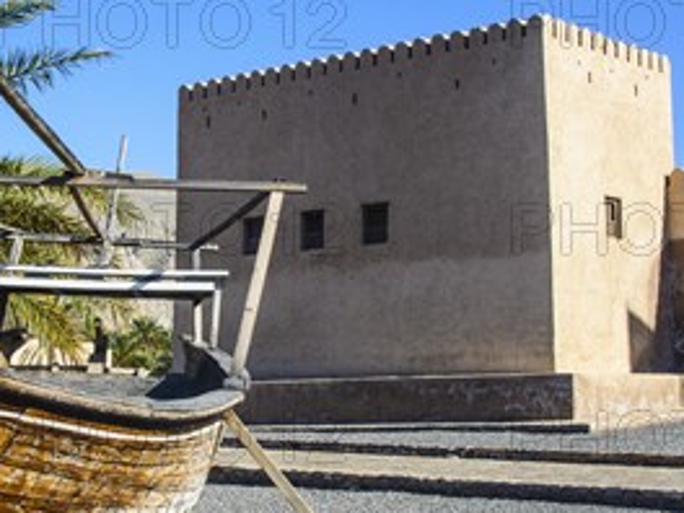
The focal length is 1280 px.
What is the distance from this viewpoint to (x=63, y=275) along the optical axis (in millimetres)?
5364

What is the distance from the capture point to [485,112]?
15.3 metres

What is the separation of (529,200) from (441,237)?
1189 mm

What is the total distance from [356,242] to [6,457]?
498 inches

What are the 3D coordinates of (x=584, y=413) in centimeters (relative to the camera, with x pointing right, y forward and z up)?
(241, 1295, -157)

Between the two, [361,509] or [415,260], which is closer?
[361,509]

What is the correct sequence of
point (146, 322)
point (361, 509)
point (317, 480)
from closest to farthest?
point (361, 509) → point (317, 480) → point (146, 322)

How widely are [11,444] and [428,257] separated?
12.1m

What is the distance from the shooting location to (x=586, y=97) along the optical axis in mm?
15474

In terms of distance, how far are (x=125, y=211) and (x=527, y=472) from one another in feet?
13.6

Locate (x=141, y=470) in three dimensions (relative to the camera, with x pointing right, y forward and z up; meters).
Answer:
(-0.66, 4.19, -0.71)

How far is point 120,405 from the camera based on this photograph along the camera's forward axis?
3.89 metres

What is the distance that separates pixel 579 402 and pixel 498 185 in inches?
126

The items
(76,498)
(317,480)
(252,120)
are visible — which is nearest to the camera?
(76,498)

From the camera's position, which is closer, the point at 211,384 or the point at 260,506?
the point at 211,384

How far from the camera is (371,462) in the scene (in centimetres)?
1032

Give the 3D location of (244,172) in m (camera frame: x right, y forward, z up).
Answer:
(-1.32, 17.34, 1.14)

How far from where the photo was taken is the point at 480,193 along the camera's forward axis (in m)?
15.2

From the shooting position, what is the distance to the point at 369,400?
47.7 feet

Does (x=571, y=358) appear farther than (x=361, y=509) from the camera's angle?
Yes

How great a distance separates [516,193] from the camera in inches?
589

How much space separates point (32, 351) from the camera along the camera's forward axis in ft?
82.5

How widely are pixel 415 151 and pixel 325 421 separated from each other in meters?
3.51
